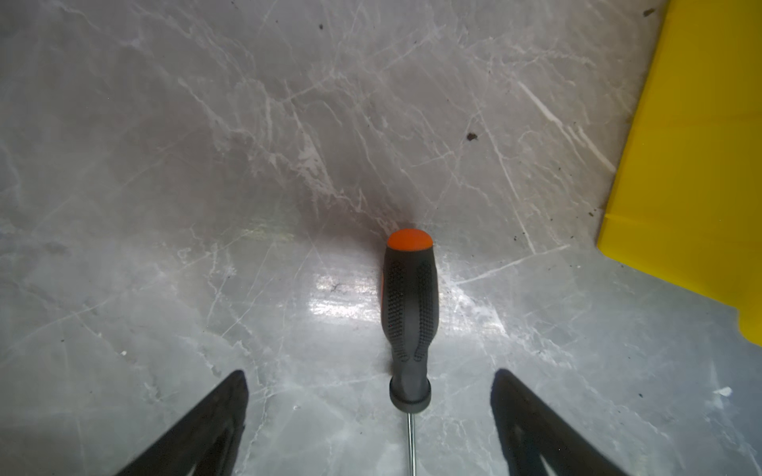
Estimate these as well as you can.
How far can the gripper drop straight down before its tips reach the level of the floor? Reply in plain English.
The fingertips are 6 cm off the floor.

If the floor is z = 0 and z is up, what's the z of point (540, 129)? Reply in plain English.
Relative to the floor, the height of point (540, 129) is 0 cm.

